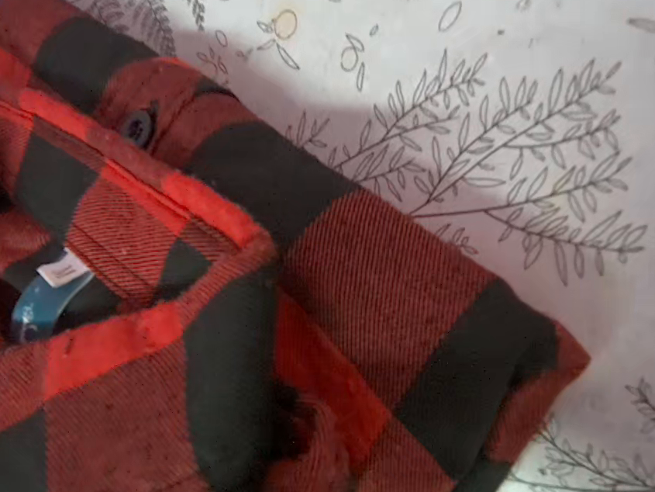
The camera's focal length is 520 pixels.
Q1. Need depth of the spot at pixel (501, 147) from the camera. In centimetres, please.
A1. 13.1

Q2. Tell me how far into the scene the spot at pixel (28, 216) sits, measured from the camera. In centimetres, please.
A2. 16.6

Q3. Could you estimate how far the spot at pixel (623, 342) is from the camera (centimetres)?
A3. 11.4

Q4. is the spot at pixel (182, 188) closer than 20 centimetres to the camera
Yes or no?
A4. yes

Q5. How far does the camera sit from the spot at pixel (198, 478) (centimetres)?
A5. 10.2

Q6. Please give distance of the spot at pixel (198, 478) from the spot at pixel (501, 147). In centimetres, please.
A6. 10.0

